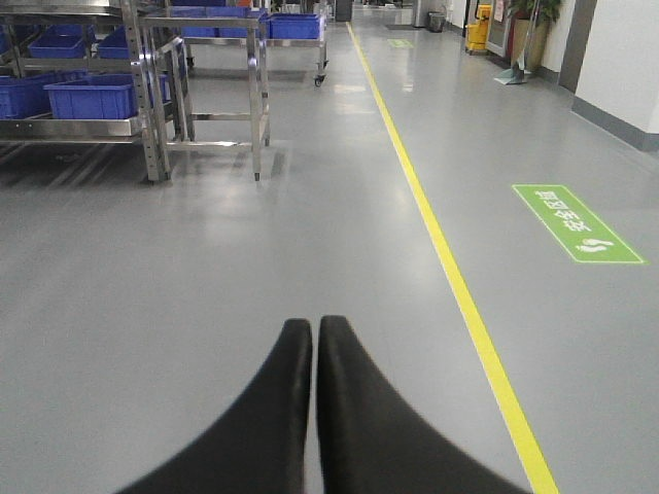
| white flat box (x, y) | Not in view |
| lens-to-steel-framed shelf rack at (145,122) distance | 2.43 m |
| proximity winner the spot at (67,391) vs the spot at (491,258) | The spot at (67,391) |
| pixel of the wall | (618,73) |
